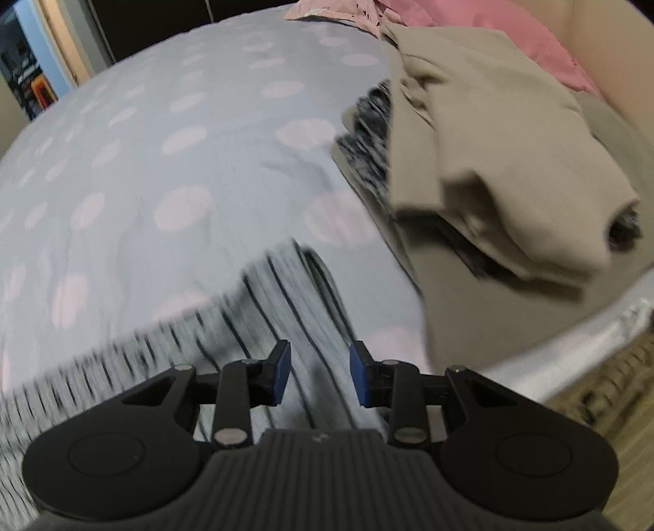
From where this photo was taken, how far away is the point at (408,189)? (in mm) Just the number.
165
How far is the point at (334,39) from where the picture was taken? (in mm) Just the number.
574
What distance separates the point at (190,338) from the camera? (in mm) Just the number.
234
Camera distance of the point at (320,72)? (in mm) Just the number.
462
